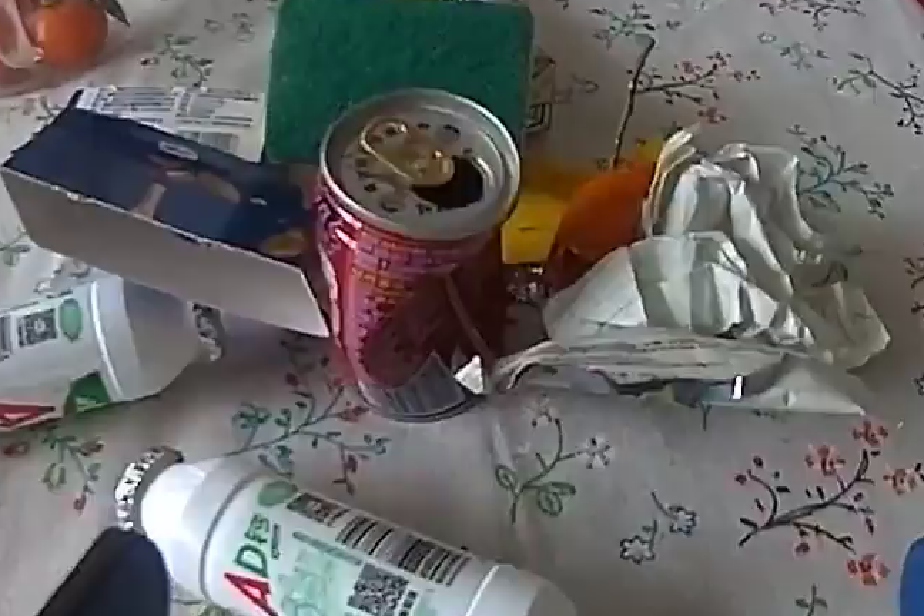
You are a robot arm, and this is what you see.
Tracing a straight line with your finger from the red can at x=417, y=171 toward the snack jar at x=4, y=12, do you move left or right? left
If a visual-servo error is the green sponge at x=337, y=50's pixel position minus the snack jar at x=4, y=12's, does the x part of that error point right or left? right
